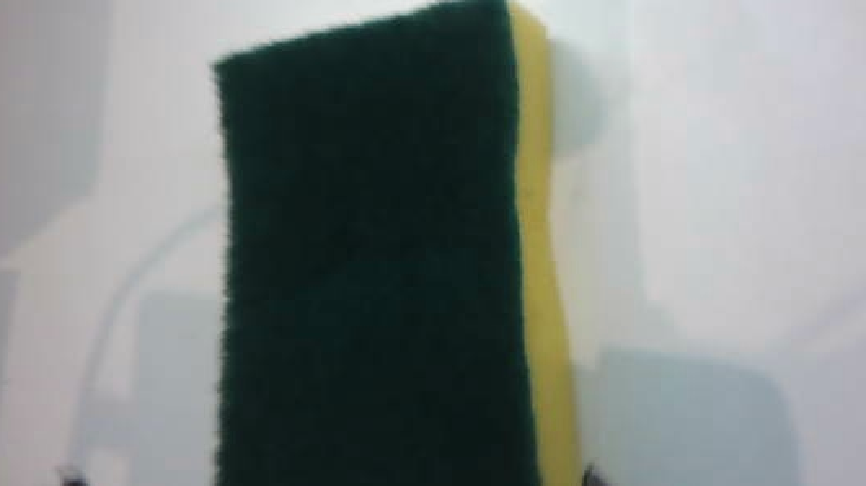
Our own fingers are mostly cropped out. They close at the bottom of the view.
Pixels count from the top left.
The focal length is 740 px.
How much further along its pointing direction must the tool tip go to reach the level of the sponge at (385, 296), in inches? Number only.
2.1
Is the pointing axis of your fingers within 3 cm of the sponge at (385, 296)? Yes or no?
yes
